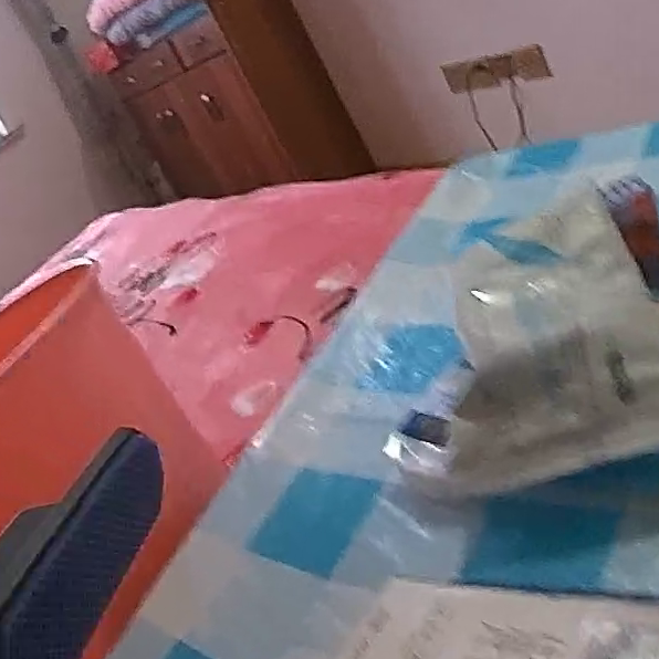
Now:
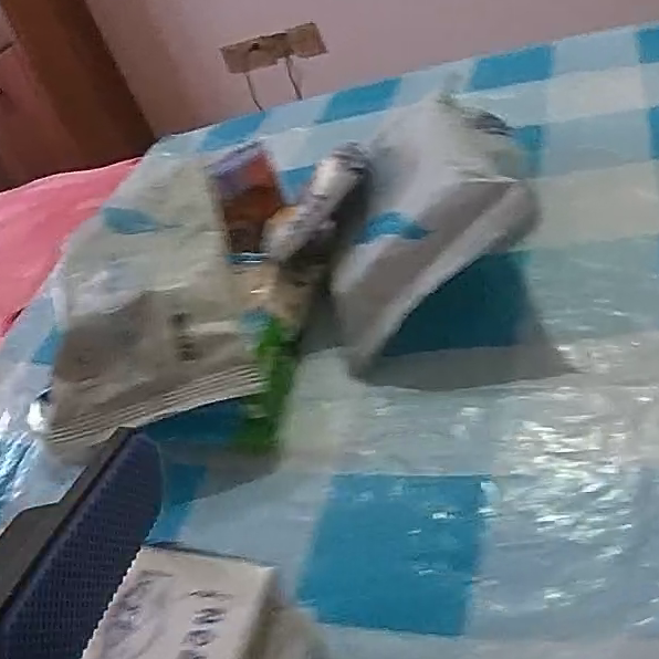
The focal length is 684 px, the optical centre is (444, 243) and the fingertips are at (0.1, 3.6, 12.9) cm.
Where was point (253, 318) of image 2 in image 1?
out of view
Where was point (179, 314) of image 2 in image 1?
[616, 354]
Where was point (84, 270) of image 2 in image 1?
[490, 300]
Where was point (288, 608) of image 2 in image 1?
out of view
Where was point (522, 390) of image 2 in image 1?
out of view
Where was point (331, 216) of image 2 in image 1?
out of view
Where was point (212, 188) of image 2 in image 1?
[613, 223]
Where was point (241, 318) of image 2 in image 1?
out of view
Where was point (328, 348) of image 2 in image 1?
out of view
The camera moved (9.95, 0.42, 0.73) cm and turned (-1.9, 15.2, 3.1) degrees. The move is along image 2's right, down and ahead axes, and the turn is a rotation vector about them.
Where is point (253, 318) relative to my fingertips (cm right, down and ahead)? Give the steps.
In image 1: out of view, so can't triangulate
Depth ≈ 26.6 cm
Right of the camera ≈ -7.7 cm
Down from the camera ≈ 3.0 cm
From the fingertips = (right, down, depth) - fingertips = (-7.7, 3.0, 26.6) - (0.1, 3.6, 12.9) = (-7.8, -0.6, 13.7) cm
If I closed now, would that point be between the fingertips? no
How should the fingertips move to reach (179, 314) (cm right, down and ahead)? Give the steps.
In image 1: (616, 354)
Lens distortion: too large to triangulate
Depth ≈ 24.7 cm
Right of the camera ≈ -10.1 cm
Down from the camera ≈ 2.7 cm
From the fingertips = (right, down, depth) - fingertips = (-10.1, 2.7, 24.7) - (0.1, 3.6, 12.9) = (-10.2, -0.9, 11.8) cm
If I closed now, would that point be between the fingertips? no
